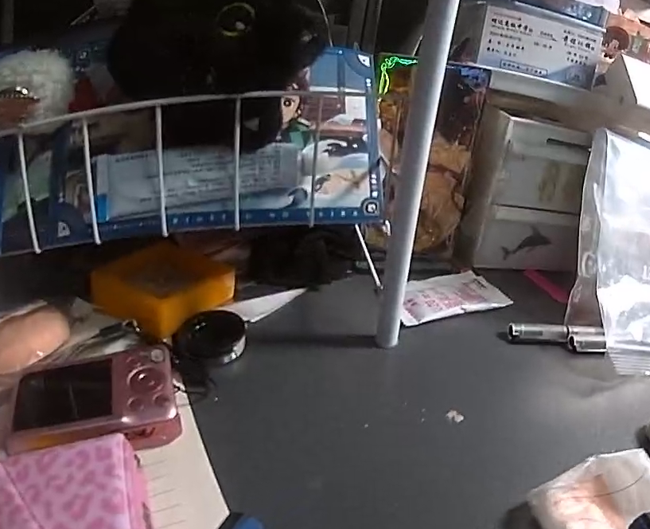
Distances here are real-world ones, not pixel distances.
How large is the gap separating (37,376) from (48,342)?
0.026 metres

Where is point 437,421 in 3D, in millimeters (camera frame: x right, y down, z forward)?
(56, 78, 231)

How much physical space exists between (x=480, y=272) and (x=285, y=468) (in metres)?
0.230

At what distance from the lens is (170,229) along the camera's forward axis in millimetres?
243

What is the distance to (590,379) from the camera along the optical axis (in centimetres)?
25.9

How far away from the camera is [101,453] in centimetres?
16.8

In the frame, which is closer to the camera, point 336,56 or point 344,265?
point 336,56

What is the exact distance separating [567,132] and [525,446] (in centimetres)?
22.9

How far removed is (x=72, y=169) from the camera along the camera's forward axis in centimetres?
22.3

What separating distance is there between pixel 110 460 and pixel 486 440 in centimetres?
17.4

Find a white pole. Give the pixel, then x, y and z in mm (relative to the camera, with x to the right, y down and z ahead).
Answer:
(425, 97), at (41, -78, 213)

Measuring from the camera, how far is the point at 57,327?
0.819 ft

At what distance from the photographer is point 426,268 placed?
359 mm

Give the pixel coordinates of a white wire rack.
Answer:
[130,161]

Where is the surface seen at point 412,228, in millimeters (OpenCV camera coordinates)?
(44, -19, 247)

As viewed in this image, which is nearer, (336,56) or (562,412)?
(562,412)

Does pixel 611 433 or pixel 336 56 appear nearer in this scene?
pixel 611 433

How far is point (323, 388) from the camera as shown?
0.251 metres

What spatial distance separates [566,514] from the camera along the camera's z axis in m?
0.165
